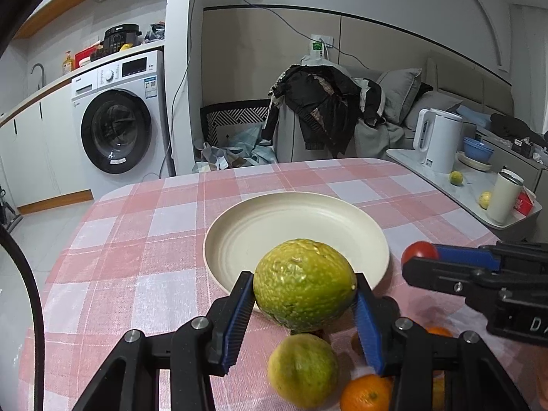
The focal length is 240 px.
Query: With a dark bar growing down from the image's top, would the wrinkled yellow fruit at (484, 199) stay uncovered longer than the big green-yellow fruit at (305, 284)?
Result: No
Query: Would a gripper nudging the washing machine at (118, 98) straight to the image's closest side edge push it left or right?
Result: Left
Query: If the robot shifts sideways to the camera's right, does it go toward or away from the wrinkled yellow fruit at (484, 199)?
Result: Toward
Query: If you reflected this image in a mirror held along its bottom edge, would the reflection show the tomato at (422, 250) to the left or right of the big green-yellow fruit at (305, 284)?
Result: Right
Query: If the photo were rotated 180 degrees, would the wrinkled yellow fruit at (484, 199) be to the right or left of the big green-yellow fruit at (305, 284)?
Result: Left
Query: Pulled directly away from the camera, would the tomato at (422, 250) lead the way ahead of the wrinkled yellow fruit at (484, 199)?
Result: No
